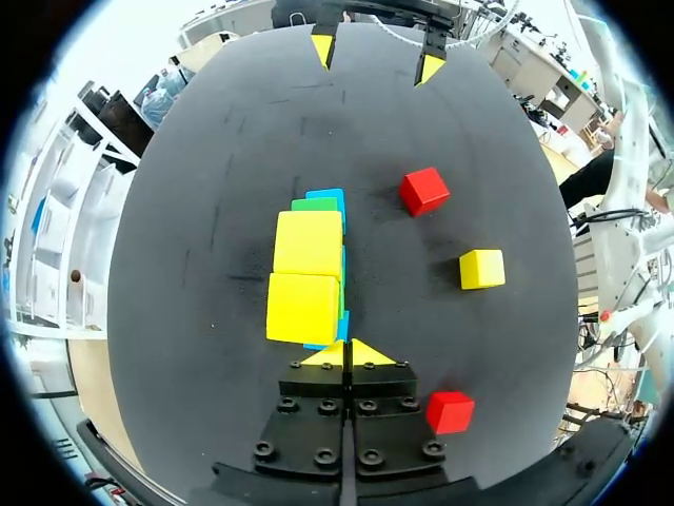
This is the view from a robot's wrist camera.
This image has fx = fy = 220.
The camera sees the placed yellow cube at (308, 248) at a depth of 0.098 m.
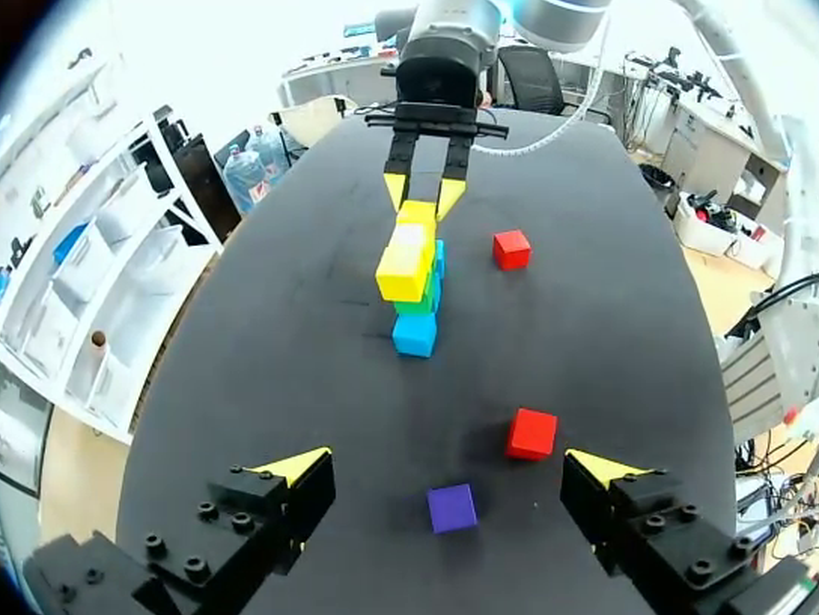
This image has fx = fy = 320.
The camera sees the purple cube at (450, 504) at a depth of 0.192 m.
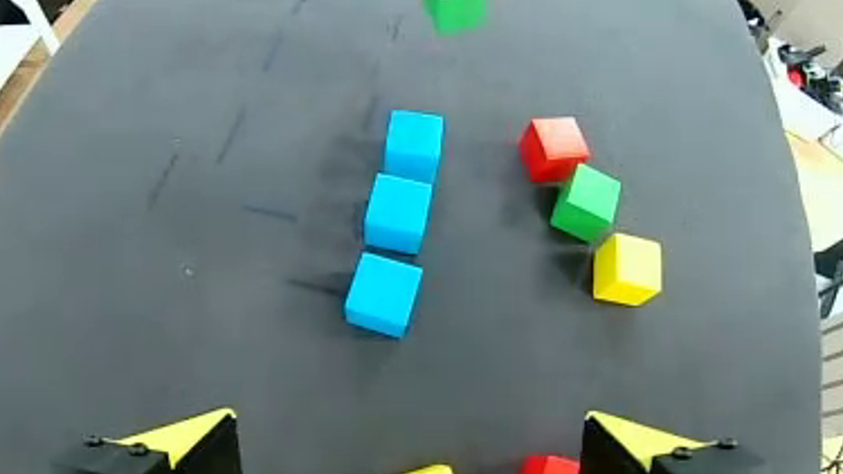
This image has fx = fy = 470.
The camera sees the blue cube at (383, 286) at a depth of 0.225 m.
